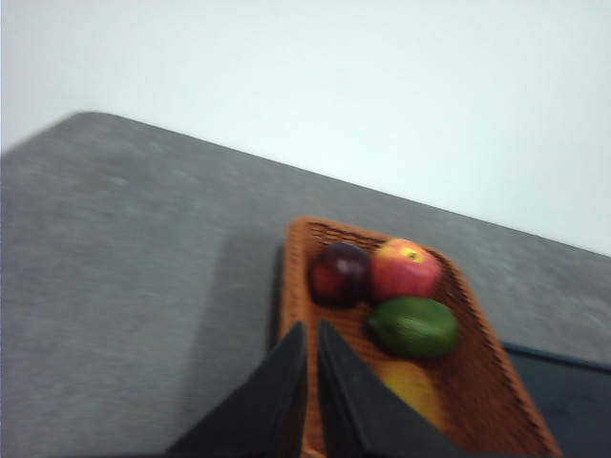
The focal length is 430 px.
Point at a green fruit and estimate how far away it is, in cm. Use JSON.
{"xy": [416, 326], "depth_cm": 37.7}
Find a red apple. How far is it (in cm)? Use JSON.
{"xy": [407, 269], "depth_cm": 41.8}
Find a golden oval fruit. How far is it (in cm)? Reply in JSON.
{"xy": [412, 385], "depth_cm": 31.0}
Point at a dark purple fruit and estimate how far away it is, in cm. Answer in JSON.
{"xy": [338, 275], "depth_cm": 40.6}
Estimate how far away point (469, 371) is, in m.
0.375
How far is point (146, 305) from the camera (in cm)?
37.1
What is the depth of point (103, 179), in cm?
52.2
